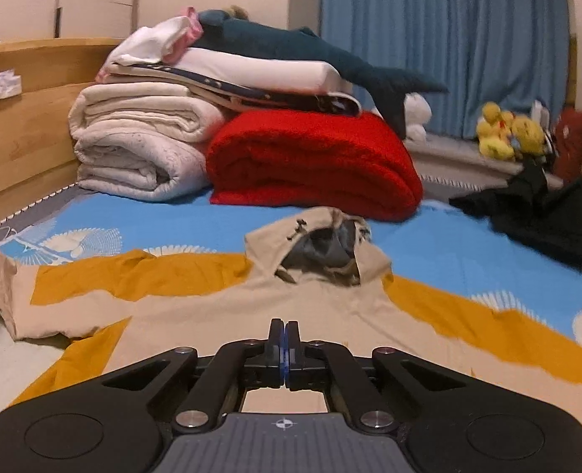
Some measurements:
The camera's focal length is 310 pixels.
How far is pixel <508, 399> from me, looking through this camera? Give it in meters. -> 0.053 metres
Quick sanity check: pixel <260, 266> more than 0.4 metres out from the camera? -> Yes
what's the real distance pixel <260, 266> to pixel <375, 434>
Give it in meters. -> 0.467 metres
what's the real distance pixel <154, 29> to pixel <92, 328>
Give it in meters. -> 0.992 metres
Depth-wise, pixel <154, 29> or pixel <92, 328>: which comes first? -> Pixel <92, 328>
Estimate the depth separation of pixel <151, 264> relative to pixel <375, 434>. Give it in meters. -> 0.487 metres
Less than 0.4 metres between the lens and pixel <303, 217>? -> No
